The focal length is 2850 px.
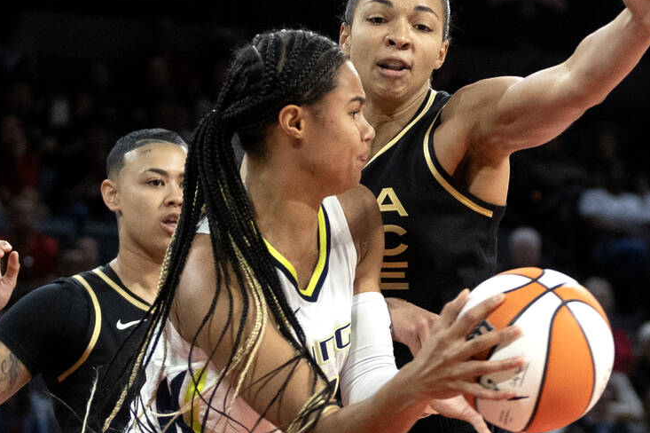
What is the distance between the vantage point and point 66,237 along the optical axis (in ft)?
69.9

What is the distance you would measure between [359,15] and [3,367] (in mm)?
1434

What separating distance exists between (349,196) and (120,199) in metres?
2.02

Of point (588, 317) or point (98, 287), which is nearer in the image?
point (588, 317)

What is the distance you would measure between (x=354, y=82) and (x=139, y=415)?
2.96ft

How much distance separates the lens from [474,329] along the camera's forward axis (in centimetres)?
557

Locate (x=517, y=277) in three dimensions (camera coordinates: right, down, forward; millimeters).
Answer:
(422, 133, 6246)

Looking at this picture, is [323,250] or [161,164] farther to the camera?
[161,164]

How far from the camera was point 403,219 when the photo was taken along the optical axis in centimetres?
742

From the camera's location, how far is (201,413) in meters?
6.18

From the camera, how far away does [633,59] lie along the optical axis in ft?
21.7

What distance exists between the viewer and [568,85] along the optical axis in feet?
22.2

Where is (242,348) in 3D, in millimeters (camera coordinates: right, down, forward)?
(-168, 268, 5793)

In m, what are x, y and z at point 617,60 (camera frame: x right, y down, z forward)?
(0.68, -0.36, 6.62)

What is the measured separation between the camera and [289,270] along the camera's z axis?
6.22 metres

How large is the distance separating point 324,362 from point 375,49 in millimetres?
1550

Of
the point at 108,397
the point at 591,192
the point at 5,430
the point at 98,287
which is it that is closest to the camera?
the point at 108,397

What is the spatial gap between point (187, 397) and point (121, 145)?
2864mm

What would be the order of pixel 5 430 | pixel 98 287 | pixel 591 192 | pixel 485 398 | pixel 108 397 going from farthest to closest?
pixel 591 192
pixel 5 430
pixel 98 287
pixel 108 397
pixel 485 398

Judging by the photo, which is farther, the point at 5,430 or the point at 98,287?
the point at 5,430

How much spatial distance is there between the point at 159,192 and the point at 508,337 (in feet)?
11.4

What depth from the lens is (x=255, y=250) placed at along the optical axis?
6.08m

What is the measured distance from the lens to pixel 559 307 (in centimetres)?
610
